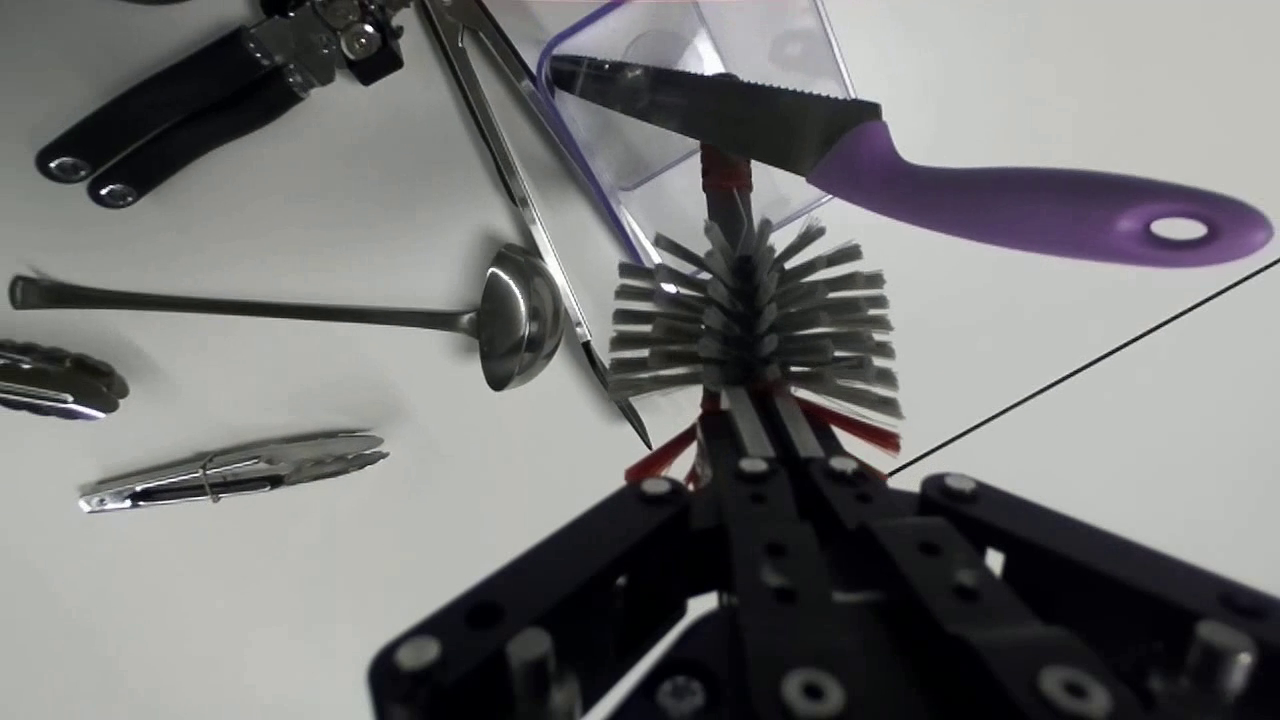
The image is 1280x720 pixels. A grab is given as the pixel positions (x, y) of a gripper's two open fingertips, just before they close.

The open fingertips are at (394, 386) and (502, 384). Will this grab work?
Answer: No

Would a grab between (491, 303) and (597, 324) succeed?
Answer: Yes

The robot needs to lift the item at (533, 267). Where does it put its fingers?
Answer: [[462, 358], [569, 354]]

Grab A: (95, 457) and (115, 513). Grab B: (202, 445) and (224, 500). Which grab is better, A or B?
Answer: B

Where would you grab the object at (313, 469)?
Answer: [[220, 427], [256, 508]]

